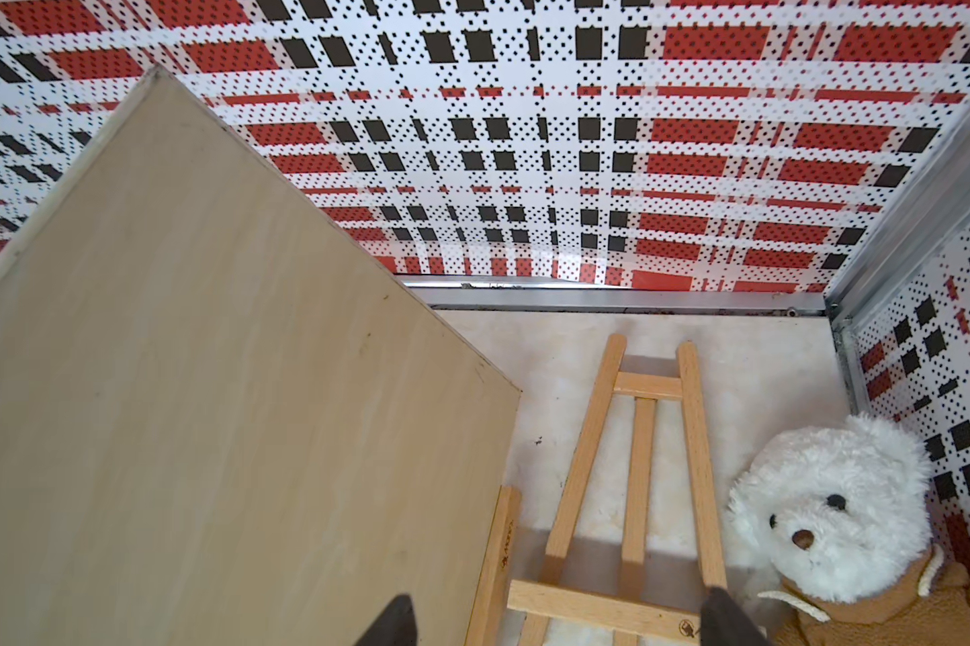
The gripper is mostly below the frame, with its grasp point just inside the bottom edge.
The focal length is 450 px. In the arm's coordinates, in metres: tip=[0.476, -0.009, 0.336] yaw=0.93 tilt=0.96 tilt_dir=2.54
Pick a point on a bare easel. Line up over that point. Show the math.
Bare easel: pixel (633, 501)
Spot straight below the gripper: (571, 632)
Offset right in the image ~ 0.058 m
Offset up in the image ~ 0.097 m
Image right, in the arm's axes = (cos(yaw), sin(yaw)) = (cos(0.93), sin(0.93)) = (0.598, 0.802)
Image up, in the arm's axes = (-sin(yaw), cos(yaw)) = (-0.802, 0.598)
Move = offset right * image right + offset up * image up = 0.058 * (0.598, 0.802) + 0.097 * (-0.802, 0.598) = (-0.043, 0.105) m
New position = tip + move = (0.476, -0.009) + (-0.043, 0.105) = (0.433, 0.096) m
Length of the move = sqrt((-0.043)**2 + 0.105**2) = 0.113 m
Lined up already (within 0.02 m)? 0.113 >= 0.02, so no
